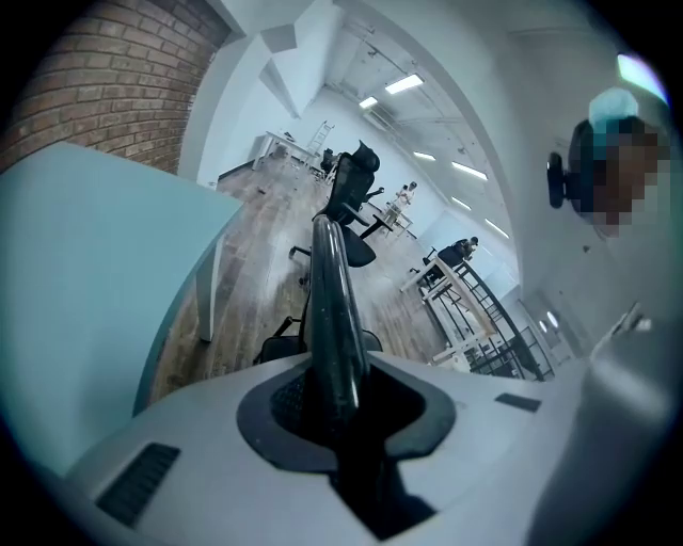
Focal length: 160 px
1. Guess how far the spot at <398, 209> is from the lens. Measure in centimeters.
I'd say 425.4 centimeters.
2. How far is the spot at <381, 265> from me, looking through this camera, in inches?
111.3 inches or so.
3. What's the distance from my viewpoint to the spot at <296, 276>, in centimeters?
About 138.6 centimeters from the camera.
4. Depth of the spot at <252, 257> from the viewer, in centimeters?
The depth is 124.9 centimeters.
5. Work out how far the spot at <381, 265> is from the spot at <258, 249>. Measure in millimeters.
Close to 2082 millimeters.
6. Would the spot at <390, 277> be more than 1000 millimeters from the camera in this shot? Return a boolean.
True
